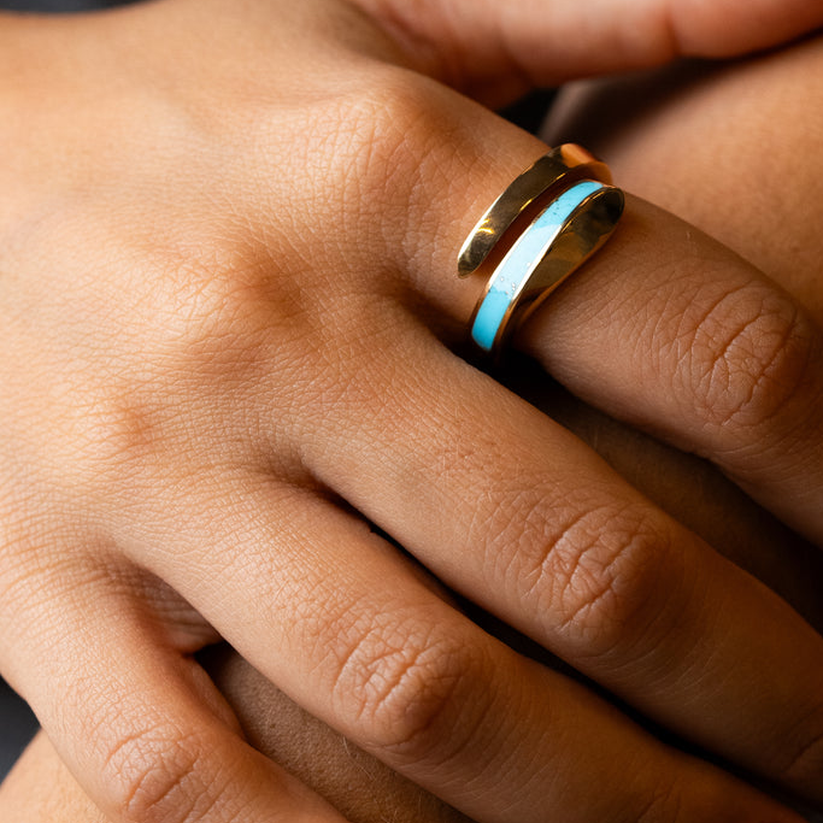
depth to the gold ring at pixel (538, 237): 13.0 centimetres
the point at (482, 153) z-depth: 13.7 centimetres
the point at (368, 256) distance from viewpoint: 13.5 centimetres
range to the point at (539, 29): 15.6 centimetres
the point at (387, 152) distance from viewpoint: 13.5 centimetres
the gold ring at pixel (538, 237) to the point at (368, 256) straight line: 1.5 centimetres
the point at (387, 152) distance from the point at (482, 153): 0.8 centimetres
